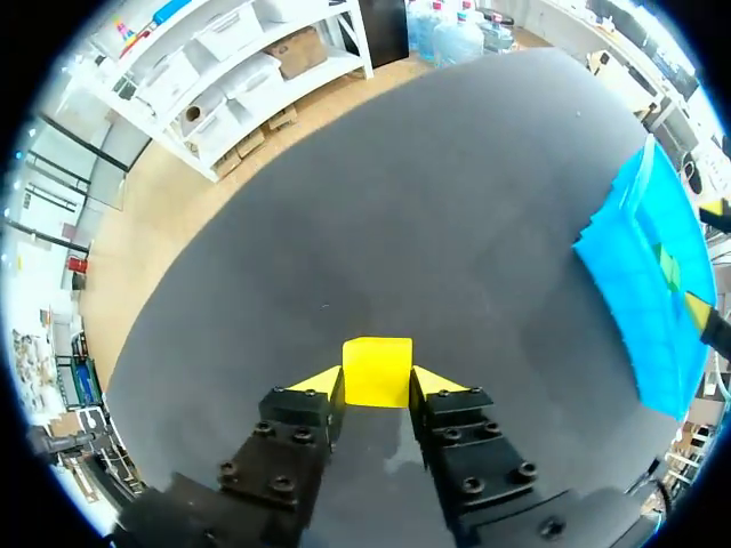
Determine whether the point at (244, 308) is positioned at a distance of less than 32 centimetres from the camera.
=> yes
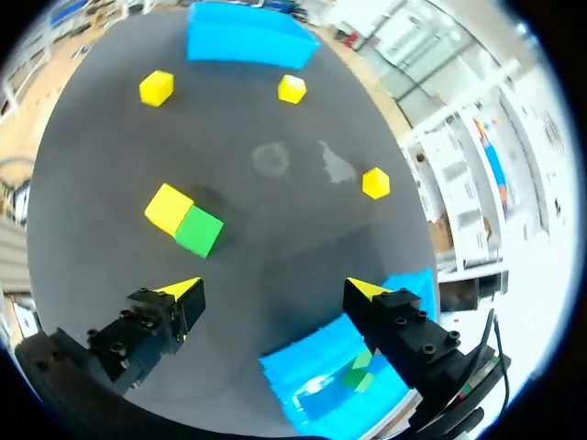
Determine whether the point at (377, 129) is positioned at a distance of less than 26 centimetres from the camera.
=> no
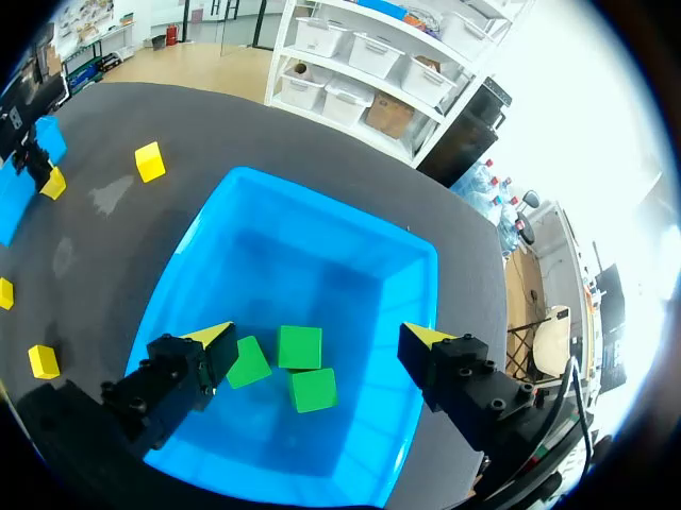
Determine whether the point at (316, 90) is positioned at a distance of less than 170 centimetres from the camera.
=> yes
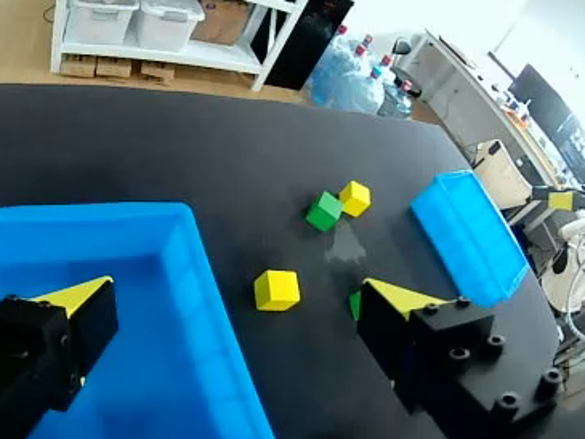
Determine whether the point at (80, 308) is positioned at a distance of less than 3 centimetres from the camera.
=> no
